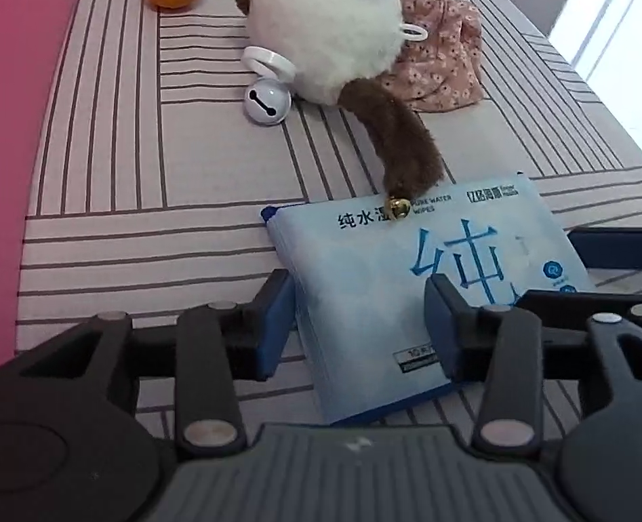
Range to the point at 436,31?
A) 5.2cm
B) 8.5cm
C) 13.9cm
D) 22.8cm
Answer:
D
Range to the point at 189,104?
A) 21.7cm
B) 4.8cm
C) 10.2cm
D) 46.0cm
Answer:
A
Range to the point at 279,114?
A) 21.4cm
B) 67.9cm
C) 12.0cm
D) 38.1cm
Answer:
A
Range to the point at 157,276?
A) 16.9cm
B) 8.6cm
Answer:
A
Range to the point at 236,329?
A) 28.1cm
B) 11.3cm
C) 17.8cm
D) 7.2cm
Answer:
B
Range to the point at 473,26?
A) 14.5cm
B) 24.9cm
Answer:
B
